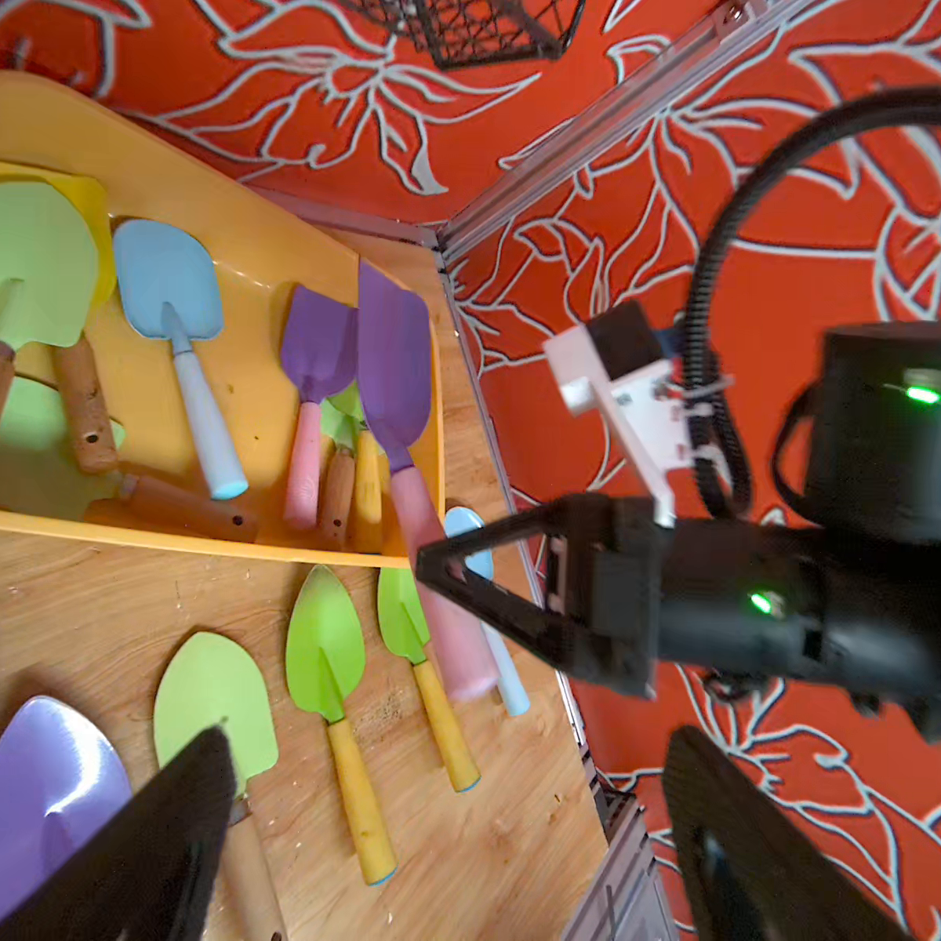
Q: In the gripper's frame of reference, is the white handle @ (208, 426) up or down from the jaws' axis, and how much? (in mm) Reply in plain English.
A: In gripper coordinates, the vertical correction needed to align with the white handle @ (208, 426) is 59mm down.
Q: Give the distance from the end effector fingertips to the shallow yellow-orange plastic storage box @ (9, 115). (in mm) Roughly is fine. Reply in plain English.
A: The gap from the gripper tips to the shallow yellow-orange plastic storage box is around 397mm.
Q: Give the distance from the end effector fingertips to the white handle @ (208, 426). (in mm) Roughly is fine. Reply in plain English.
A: The gap from the gripper tips to the white handle @ (208, 426) is around 320mm.
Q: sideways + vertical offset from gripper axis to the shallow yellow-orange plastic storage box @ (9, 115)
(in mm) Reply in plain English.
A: To center the shallow yellow-orange plastic storage box @ (9, 115) on the tool axis, the gripper moves 249mm to the left and 114mm up.
